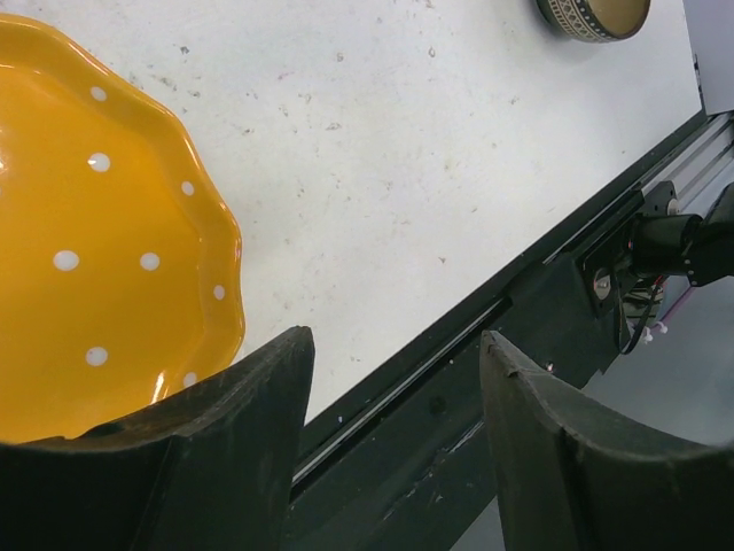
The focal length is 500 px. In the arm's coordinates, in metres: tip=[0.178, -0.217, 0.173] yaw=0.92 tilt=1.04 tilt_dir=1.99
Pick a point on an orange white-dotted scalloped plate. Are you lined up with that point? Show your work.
Orange white-dotted scalloped plate: pixel (85, 310)
Going straight down, the gripper lands at: (223, 304)
Error right in the picture ≈ -0.070 m
Error up in the picture ≈ 0.003 m
Picture right, in the arm's axes = (cos(yaw), sin(yaw)) = (cos(0.92), sin(0.92)) = (0.606, 0.796)
Picture up, in the arm's axes = (-sin(yaw), cos(yaw)) = (-0.796, 0.606)
Move = error right × picture right + error up × picture up = -0.070 × (0.606, 0.796) + 0.003 × (-0.796, 0.606) = (-0.045, -0.054) m
Goal = tip + move = (0.178, -0.217) + (-0.045, -0.054) = (0.133, -0.271) m
Distance to move = √((-0.045)² + (-0.054)²) = 0.070 m
Lined up (within 0.02 m)? 0.070 ≥ 0.02, so no
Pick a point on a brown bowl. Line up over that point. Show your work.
Brown bowl: pixel (595, 28)
Going straight down, the gripper lands at: (223, 304)
Error right in the picture ≈ 0.267 m
Error up in the picture ≈ 0.209 m
Picture right, in the arm's axes = (cos(yaw), sin(yaw)) = (cos(0.92), sin(0.92)) = (0.606, 0.796)
Picture up, in the arm's axes = (-sin(yaw), cos(yaw)) = (-0.796, 0.606)
Move = error right × picture right + error up × picture up = 0.267 × (0.606, 0.796) + 0.209 × (-0.796, 0.606) = (-0.005, 0.339) m
Goal = tip + move = (0.178, -0.217) + (-0.005, 0.339) = (0.173, 0.122) m
Distance to move = √((-0.005)² + 0.339²) = 0.339 m
Lined up before moving (within 0.02 m)? 0.339 ≥ 0.02, so no
